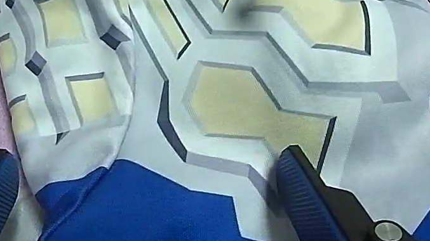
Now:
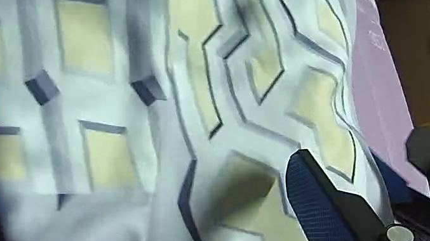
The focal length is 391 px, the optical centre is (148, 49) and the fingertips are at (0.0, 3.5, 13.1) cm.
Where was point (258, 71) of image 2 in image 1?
out of view
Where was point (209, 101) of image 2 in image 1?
[176, 28]
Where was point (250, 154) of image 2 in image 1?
[218, 59]
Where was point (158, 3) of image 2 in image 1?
out of view
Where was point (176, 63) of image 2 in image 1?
[135, 9]
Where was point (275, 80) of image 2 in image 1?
out of view
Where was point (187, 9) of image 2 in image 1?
out of view
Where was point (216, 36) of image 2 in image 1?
out of view
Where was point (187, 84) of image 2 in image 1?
[150, 21]
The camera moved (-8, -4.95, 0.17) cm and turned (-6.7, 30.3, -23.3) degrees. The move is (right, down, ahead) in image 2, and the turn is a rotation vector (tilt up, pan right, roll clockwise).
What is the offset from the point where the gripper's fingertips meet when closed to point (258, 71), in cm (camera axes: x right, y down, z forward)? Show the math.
Same point in image 1: out of view, so can't triangulate
Estimated depth ~ 13.2 cm
Right of the camera = (x - centre x) * depth / focal length = (258 - 148) * 13.2 / 391 = 3.7 cm
Down from the camera = (y - centre y) * depth / focal length = (71 - 49) * 13.2 / 391 = 0.7 cm
Offset = (right, down, depth) - fingertips = (3.7, 0.7, 13.2) - (0.0, 3.5, 13.1) = (3.7, -2.8, 0.1) cm
Would closing now pinch that exact spot? no
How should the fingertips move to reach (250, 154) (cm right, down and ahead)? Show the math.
Same point in image 1: (218, 59)
Lens distortion: small
Without the rotation = (218, 59) rotated by (6.7, -30.3, 23.3) degrees = (10, -3)
Disparity in x = 10 - 250 = -240 px
Pixels from centre = 10 - 148 = -138 px
Depth = (focal length * move right - pixels from centre * move ahead) / disparity = (391 * (-8) - (-138) * 0.17) / (-240) = (-3128 - (-23.46)) / (-240) = -3104.54 / (-240) = 12.9 cm
Right of the camera ~ 3.6 cm
Down from the camera ~ 3.7 cm
Offset = (right, down, depth) - fingertips = (3.6, 3.7, 12.9) - (0.0, 3.5, 13.1) = (3.6, 0.2, -0.2) cm
Would closing now pinch that exact spot? maybe
